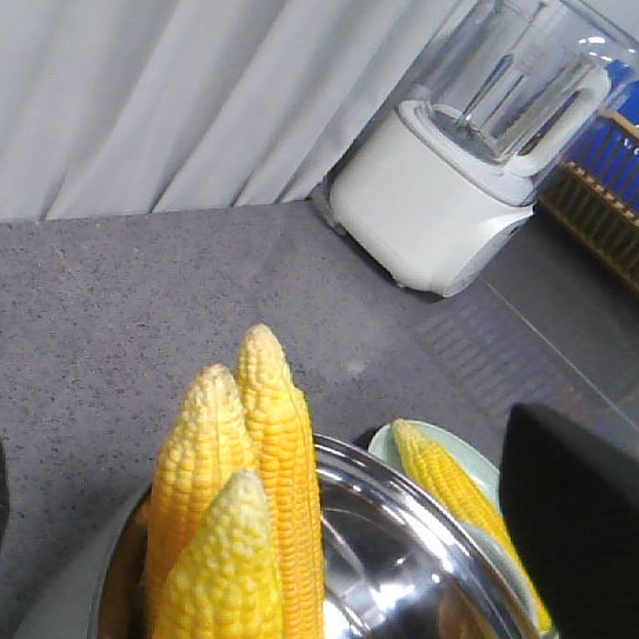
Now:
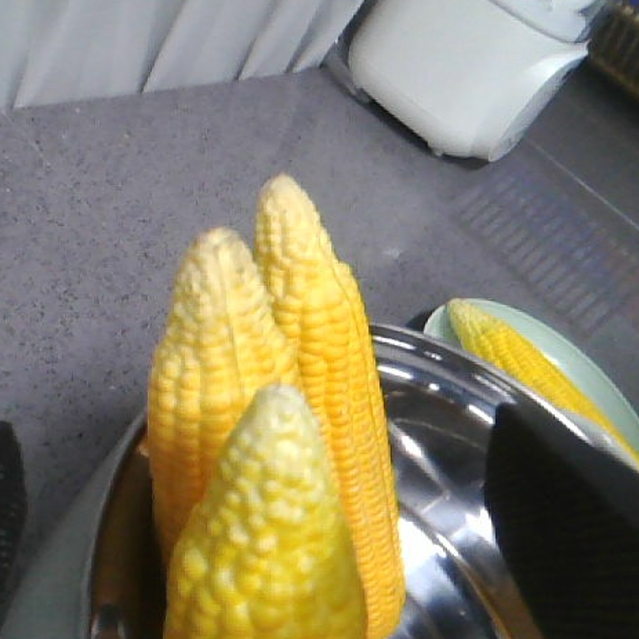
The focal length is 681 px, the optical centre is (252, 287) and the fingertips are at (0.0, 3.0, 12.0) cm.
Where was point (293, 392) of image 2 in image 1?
[254, 477]
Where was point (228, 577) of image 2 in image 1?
[203, 590]
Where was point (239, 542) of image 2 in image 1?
[212, 567]
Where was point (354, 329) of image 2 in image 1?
[301, 439]
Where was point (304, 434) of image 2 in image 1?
[258, 502]
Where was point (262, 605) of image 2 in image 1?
[222, 609]
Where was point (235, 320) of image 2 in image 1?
[221, 426]
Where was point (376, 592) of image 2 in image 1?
out of view
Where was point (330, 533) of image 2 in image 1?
[267, 570]
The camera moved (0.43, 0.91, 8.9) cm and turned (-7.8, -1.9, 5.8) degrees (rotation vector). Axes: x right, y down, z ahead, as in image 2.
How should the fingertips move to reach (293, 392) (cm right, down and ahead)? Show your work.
In image 1: (254, 477)
Lens distortion: small, but there's too little parallax to triangulate reliably
Depth ≈ 12.5 cm
Right of the camera = (x - centre x) * depth / focal length = (293 - 252) * 12.5 / 681 = 0.8 cm
Down from the camera = (y - centre y) * depth / focal length = (392 - 287) * 12.5 / 681 = 1.9 cm
From the fingertips = (right, down, depth) - fingertips = (0.8, 1.9, 12.5) - (0.0, 3.0, 12.0) = (0.8, -1.1, 0.5) cm
Between the fingers? maybe
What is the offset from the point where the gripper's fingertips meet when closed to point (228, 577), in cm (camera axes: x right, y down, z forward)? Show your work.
In image 1: (203, 590)
Lens distortion: small
With the camera's turn undone = (203, 590) rotated by (7.8, 1.9, -5.8) degrees = (252, 487)
Disparity in y = 487 - 577 = -90 px
Pixels from centre = 487 - 287 = 200 px
Depth = (focal length * move down - pixels from centre * move ahead) / disparity = (681 * 0.91 - 200 * 8.9) / (-90) = (619.71 - 1780) / (-90) = -1160.29 / (-90) = 12.9 cm
Right of the camera = (x - centre x) * depth / focal length = (228 - 252) * 12.9 / 681 = -0.5 cm
Down from the camera = (y - centre y) * depth / focal length = (577 - 287) * 12.9 / 681 = 5.5 cm
From the fingertips = (right, down, depth) - fingertips = (-0.5, 5.5, 12.9) - (0.0, 3.0, 12.0) = (-0.5, 2.5, 0.9) cm
Between the fingers? no
